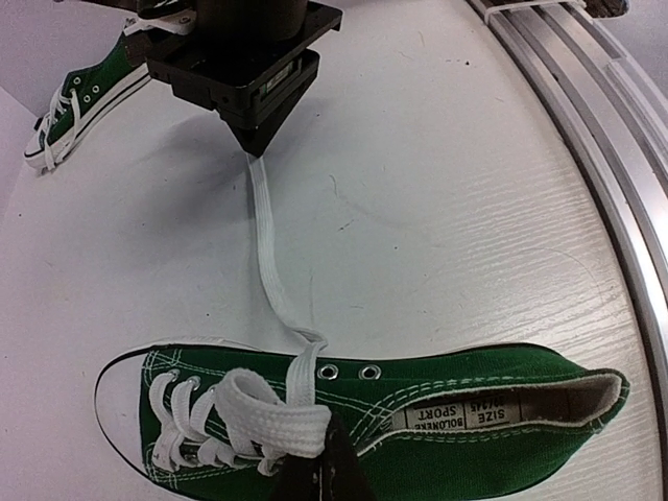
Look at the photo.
Input: Depth check: which is nearer the camera, point [132, 191] or point [498, 289]?
Options: point [132, 191] | point [498, 289]
Output: point [498, 289]
Input: what is distance of point [404, 18] to the camera
Options: 46.1 centimeters | 26.8 centimeters
Output: 26.8 centimeters
Input: For my depth test, please say which of point [36, 289] and point [350, 89] is the farther object.
Options: point [36, 289] | point [350, 89]
Output: point [36, 289]
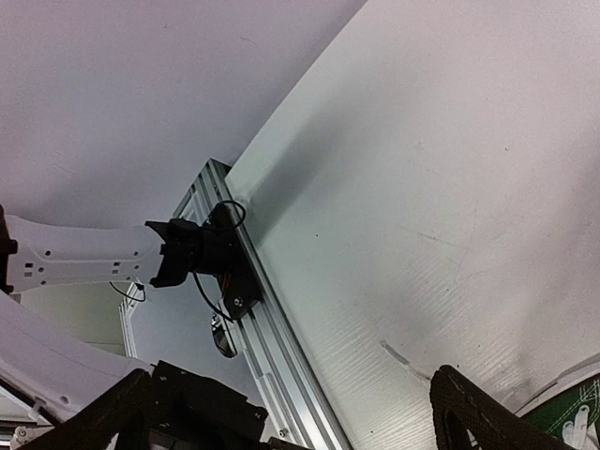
Input: Depth check: which is nearer the camera, point [119, 404] or point [447, 276]?
Options: point [447, 276] | point [119, 404]
Output: point [119, 404]
Input: what is distance of point [226, 377] to the camera
Options: 46.4 centimeters | 68.4 centimeters | 31.4 centimeters | 101.0 centimeters
Output: 46.4 centimeters
Input: For my depth test, please say which of point [174, 93] and point [111, 60] is the farther object.
Options: point [174, 93] | point [111, 60]
Output: point [174, 93]
